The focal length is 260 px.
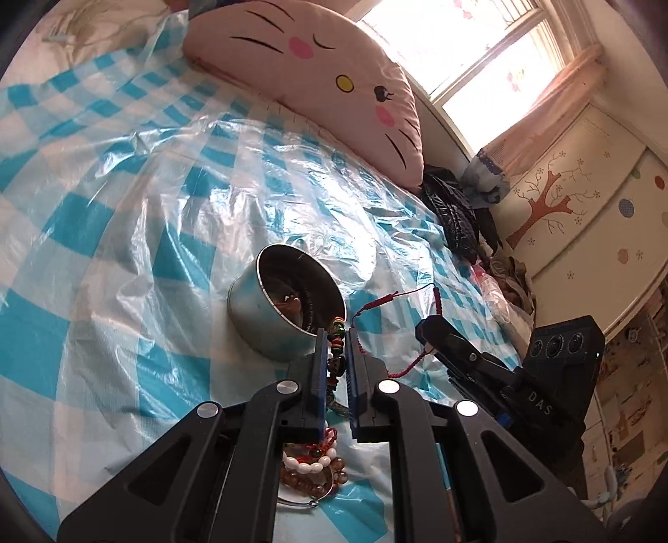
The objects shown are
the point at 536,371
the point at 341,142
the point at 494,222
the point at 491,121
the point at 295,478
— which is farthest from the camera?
the point at 494,222

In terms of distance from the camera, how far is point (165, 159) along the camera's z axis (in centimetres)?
23.2

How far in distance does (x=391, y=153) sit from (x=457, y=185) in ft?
1.76

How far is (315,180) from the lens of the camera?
1.712 ft

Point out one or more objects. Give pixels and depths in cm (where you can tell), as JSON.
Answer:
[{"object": "round metal tin", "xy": [267, 318], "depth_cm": 18.2}, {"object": "pink cat-face cushion", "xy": [317, 79], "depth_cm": 65.7}, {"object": "red cord", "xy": [376, 303]}, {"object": "multicoloured bead bracelet", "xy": [337, 334]}]

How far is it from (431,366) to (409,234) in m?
0.39

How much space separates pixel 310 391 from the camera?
7.9cm

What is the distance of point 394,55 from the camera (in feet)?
3.04

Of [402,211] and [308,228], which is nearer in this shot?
[308,228]

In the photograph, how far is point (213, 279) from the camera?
20.6cm

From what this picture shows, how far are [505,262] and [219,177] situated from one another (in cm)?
145.3

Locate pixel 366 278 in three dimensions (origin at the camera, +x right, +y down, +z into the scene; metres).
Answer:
(0.048, 0.009, 0.359)

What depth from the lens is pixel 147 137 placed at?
0.23 metres

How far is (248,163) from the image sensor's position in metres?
0.38

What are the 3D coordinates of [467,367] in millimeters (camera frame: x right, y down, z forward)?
(86, 60, 139)

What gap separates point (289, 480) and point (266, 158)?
491mm

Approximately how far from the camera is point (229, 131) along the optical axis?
422mm

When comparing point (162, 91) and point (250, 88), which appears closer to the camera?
point (162, 91)
